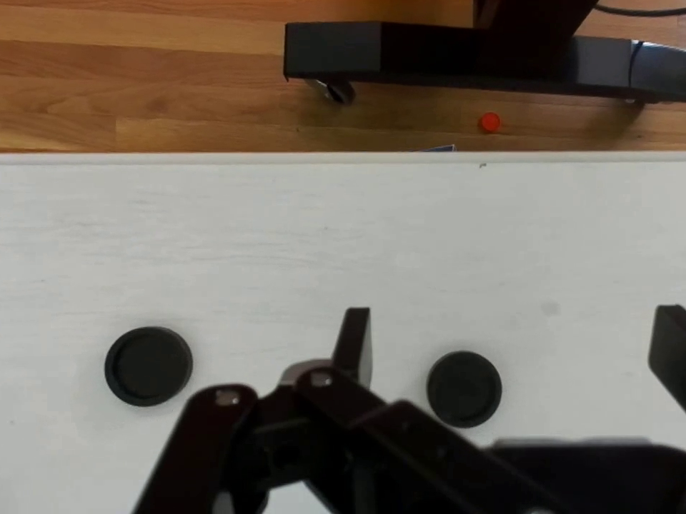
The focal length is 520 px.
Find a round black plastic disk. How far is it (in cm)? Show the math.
Location: (147, 359)
Opposite edges: (148, 327), (148, 405)
Size in pixels = 405 - 327 = 78 px
Actual size ~ 3.1 cm
Depth = focal length * actual size / size in pixels = 520 * 3.1 / 78 = 20.7 cm
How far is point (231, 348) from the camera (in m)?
0.216
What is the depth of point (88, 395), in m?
0.210
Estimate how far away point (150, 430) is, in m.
0.211
